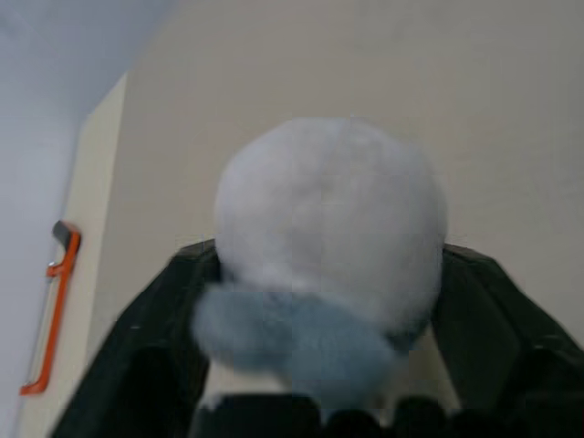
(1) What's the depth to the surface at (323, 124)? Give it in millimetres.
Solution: ~82 millimetres
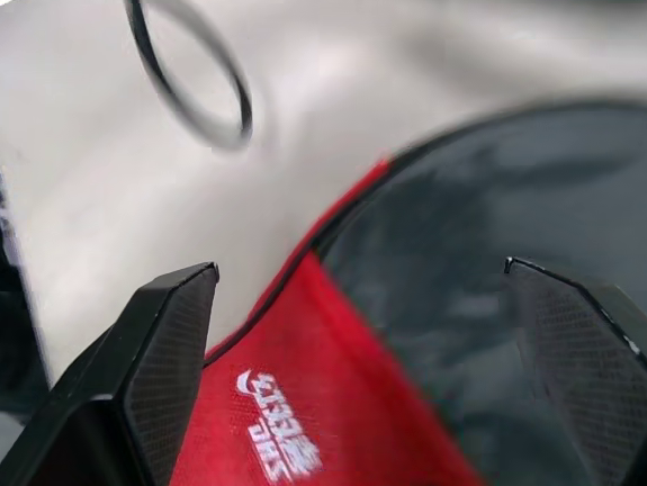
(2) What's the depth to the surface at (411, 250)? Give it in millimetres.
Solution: ~175 millimetres
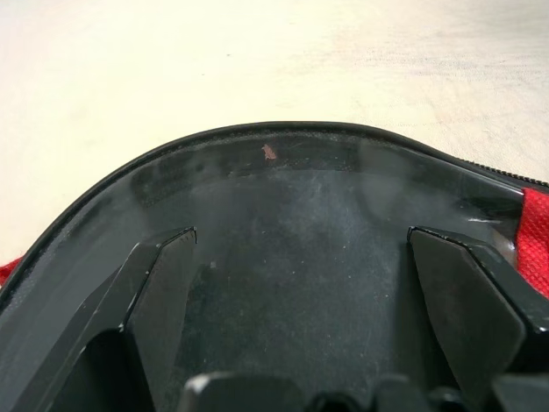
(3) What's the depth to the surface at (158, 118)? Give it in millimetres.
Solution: ~168 millimetres
